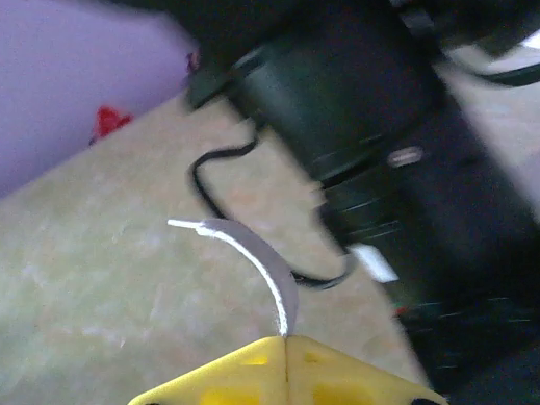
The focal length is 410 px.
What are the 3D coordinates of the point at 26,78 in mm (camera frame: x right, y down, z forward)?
(-323, -164, 538)

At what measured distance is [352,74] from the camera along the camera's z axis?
0.104 m

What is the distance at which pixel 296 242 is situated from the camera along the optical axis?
14.25 inches

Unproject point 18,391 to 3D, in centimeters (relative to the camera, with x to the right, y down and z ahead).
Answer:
(-19.2, 14.4, 31.0)

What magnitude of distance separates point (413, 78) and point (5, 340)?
1.270 ft

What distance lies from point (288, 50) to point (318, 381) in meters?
0.077

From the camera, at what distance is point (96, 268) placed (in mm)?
388

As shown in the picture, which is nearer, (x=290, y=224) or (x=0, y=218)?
(x=290, y=224)

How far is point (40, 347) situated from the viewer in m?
0.336

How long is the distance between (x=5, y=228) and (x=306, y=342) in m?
0.481

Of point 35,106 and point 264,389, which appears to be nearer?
point 264,389

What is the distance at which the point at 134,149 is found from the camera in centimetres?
52.4

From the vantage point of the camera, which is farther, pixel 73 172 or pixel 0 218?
pixel 73 172

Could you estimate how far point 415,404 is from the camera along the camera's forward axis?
0.063m

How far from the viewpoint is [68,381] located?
12.14 inches

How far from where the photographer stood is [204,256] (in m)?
0.371

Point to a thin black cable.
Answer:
[200,184]

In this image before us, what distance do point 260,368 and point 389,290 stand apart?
0.070 metres
